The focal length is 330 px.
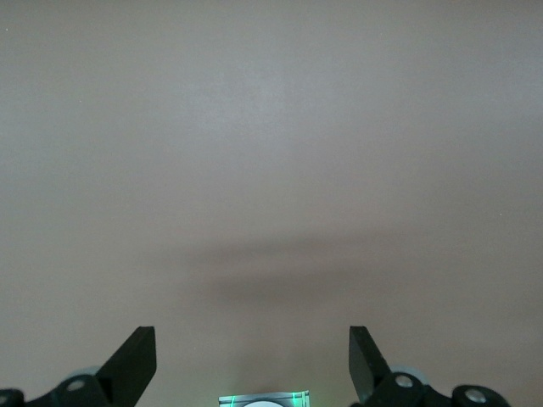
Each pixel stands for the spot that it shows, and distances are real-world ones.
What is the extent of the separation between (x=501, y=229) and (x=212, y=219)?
1.902 feet

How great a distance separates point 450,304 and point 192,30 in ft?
2.428

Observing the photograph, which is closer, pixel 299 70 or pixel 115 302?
pixel 299 70

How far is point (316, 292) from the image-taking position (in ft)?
2.218

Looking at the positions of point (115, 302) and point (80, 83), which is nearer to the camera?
point (80, 83)

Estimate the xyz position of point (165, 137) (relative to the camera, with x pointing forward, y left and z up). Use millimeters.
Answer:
(618, 206, 131)

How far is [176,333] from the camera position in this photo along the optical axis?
686mm

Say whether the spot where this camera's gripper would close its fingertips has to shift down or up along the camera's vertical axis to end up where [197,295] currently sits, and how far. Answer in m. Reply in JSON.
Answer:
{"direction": "down", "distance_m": 0.119}

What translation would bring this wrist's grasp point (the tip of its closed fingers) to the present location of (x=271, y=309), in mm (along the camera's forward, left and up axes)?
(516, -4, -151)

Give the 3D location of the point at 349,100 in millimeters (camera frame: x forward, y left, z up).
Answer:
(612, -141, 199)

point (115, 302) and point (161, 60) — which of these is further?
point (115, 302)

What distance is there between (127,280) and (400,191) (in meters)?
0.574

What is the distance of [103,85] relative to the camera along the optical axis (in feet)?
1.969

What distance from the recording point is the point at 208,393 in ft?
2.327

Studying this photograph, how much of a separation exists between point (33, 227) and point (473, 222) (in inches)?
34.49

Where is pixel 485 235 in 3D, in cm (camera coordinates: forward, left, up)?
(66.0, -42.8, -5.7)

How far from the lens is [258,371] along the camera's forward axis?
703mm

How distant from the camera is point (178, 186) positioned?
2.082 feet

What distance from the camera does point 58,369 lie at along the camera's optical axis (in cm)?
69.4

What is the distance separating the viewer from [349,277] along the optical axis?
67.1cm

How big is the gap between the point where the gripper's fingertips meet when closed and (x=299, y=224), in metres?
0.491

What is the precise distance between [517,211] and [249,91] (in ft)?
1.908

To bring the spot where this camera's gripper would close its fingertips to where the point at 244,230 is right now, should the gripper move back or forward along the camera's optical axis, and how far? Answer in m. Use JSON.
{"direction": "forward", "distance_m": 0.487}

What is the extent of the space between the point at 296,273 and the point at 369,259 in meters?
0.151

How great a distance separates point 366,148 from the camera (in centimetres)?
62.8
